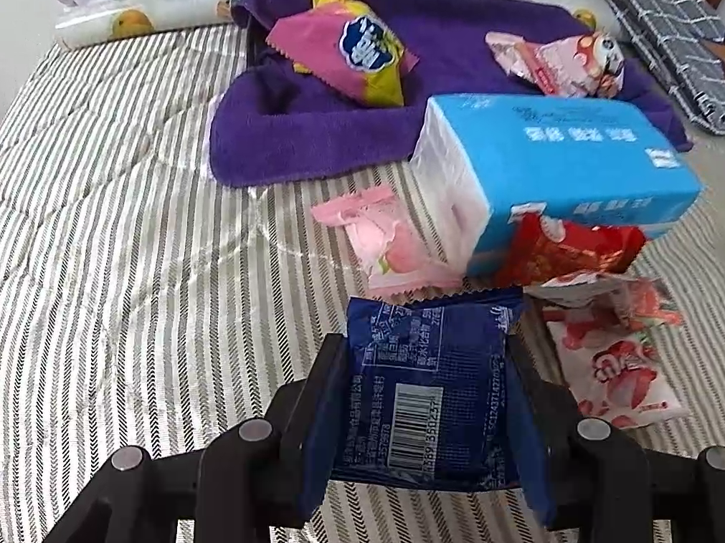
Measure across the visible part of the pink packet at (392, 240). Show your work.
True size ≈ 3.1 cm
Opposite edges: (359, 266), (413, 225)
Apparent size = sqrt((413 - 359)^2 + (266 - 225)^2) = 68 px
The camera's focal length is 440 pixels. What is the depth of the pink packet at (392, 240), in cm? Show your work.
Depth = focal length * true size / apparent size = 440 * 3.1 / 68 = 20.1 cm
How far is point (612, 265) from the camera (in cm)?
19.7
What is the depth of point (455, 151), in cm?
20.7
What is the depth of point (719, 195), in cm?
33.1
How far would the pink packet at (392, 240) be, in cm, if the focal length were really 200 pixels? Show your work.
Depth = focal length * true size / apparent size = 200 * 3.1 / 68 = 9.1 cm
